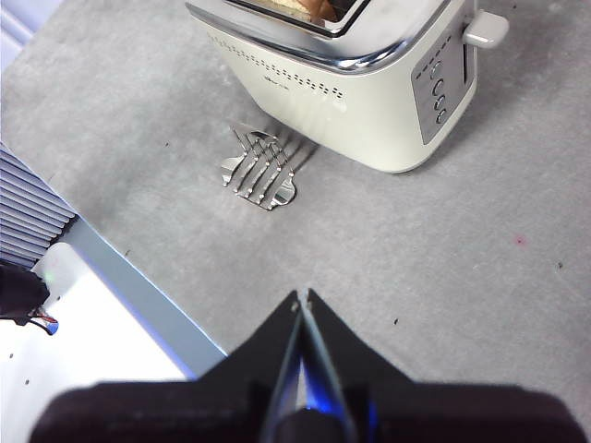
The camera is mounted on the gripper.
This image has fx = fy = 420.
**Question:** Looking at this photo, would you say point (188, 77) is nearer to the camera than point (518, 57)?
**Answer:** nope

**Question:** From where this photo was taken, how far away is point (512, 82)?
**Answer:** roughly 0.435 metres

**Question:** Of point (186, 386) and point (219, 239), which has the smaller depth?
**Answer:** point (186, 386)

